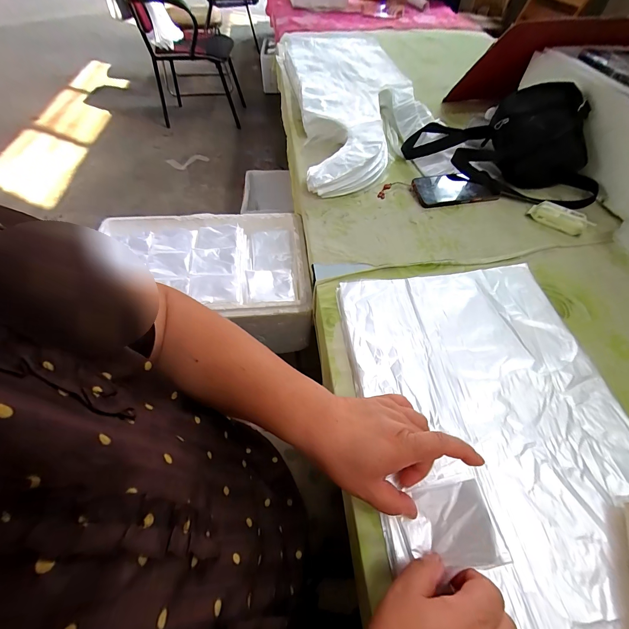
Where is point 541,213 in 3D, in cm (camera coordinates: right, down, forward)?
(41.6, -18.4, 55.0)

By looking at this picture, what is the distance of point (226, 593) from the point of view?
214 mm

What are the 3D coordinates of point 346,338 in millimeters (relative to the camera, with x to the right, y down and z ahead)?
(44, 33, 417)

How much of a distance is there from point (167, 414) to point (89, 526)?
0.350 ft

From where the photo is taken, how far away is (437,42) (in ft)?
3.50

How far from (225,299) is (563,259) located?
0.57m

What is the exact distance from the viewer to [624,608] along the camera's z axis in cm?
25.9

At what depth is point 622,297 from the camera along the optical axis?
0.45m

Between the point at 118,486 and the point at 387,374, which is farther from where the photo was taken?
the point at 387,374

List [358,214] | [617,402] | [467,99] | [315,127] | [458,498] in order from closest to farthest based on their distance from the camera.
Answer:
[458,498] → [617,402] → [358,214] → [315,127] → [467,99]

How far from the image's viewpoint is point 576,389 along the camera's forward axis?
370 mm

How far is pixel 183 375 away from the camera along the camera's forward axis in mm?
293

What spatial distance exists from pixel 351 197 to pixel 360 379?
0.40 meters

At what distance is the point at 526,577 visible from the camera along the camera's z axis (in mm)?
271

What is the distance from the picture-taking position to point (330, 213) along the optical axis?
581 millimetres

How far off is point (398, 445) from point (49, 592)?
23.8cm

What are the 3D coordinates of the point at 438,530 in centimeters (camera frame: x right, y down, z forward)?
(11.8, 20.5, 28.5)

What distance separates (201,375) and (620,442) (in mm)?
461

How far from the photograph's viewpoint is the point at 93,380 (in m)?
0.20

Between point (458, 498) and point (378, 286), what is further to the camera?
point (378, 286)

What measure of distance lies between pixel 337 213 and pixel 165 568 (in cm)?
54.6

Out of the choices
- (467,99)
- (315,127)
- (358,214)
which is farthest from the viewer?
(467,99)

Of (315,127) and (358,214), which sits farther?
(315,127)
